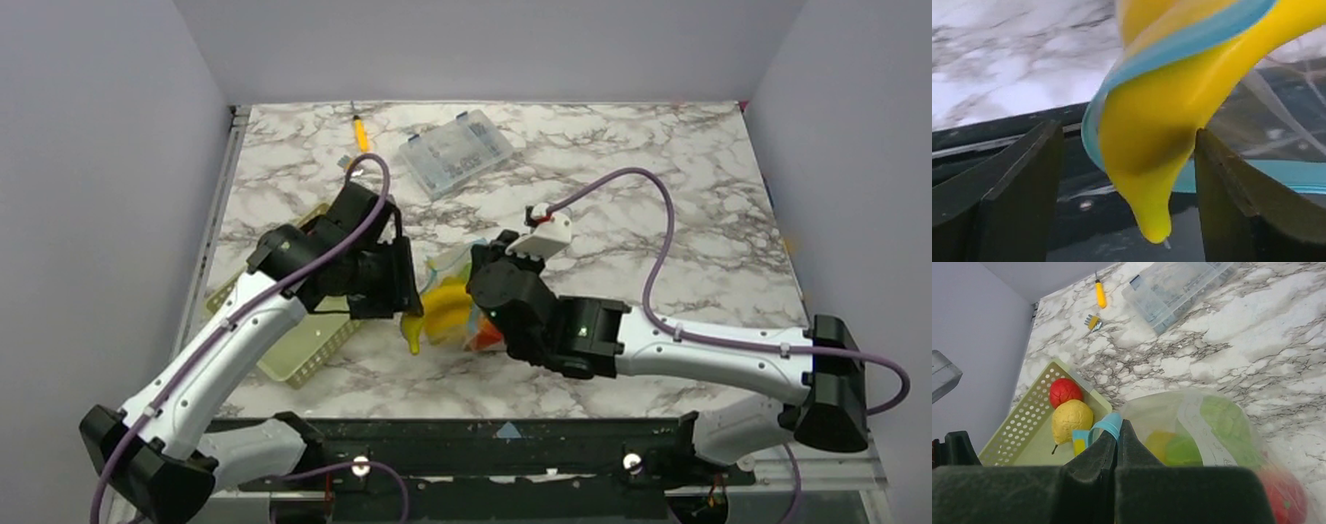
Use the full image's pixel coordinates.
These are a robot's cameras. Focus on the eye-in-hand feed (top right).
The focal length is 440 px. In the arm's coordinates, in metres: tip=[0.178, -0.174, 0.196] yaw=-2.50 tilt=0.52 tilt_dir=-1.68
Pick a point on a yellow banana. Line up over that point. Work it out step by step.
Yellow banana: at (1175, 109)
Spot straight below the gripper: (1121, 132)
Offset right in the image ≈ 0.016 m
Offset up in the image ≈ 0.010 m
Image right, in the arm's axes = (cos(yaw), sin(yaw)) = (cos(-2.50), sin(-2.50)) = (-0.801, -0.598)
Image up, in the arm's axes = (-sin(yaw), cos(yaw)) = (0.598, -0.801)
Move = offset right × image right + offset up × image up = 0.016 × (-0.801, -0.598) + 0.010 × (0.598, -0.801) = (-0.007, -0.018) m
Target = tip + move = (0.178, -0.174) + (-0.007, -0.018) = (0.171, -0.192) m
Length of the move = √((-0.007)² + (-0.018)²) = 0.019 m
Lined up before the move (within 0.02 m)? 0.019 < 0.02, so yes
